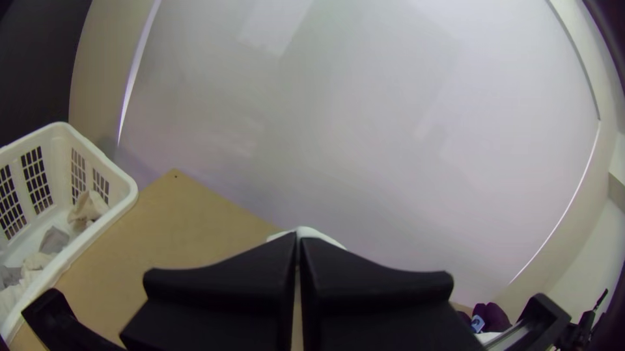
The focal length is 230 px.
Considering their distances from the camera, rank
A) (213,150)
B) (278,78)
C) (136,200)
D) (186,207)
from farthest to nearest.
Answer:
1. (213,150)
2. (278,78)
3. (186,207)
4. (136,200)

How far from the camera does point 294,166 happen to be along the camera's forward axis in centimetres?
58.0

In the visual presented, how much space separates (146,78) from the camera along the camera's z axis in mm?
541

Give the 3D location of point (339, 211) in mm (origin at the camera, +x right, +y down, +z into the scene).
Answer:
(118, 88, 610)

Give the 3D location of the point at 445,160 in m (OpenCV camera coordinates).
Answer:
(0.399, -0.051, 0.507)

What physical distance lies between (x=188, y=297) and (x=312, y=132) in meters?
0.525

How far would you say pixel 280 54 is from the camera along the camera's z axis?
1.561 ft

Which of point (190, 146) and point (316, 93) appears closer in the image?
point (316, 93)

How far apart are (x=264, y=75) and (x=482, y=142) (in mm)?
619

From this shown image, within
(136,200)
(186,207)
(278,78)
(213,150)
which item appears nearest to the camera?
(136,200)

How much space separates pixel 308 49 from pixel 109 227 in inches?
21.64

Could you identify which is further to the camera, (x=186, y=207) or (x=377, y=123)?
(x=377, y=123)

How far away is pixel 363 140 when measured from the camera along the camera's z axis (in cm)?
52.6

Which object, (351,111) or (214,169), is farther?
(214,169)

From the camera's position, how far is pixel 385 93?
0.474 metres

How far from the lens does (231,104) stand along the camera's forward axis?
0.540m

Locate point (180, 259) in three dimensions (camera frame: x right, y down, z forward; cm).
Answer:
(-19.2, 13.2, 31.9)

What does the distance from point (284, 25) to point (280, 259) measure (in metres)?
0.548

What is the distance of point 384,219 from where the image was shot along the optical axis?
0.601 meters

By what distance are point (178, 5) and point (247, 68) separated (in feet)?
1.094

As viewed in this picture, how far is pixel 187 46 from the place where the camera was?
49.0 centimetres

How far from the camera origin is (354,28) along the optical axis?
0.425m

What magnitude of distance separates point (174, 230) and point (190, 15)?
56.6 cm
